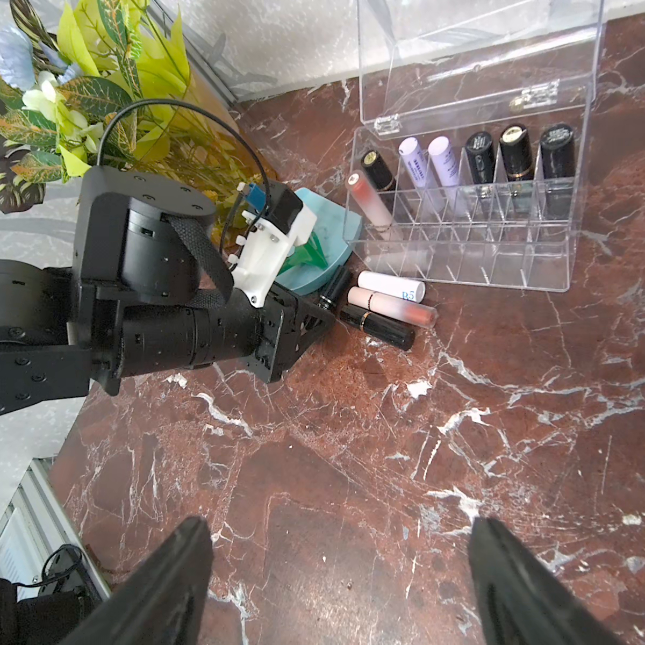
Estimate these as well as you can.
To blur out the part of the organizer @ <504, 268> for privacy, which half of the image can stay sharp, left or right?
left
Where should a robot be, right or left of the organizer @ <504, 268>, to push it away from the side edge of the picture it's nearest?
right
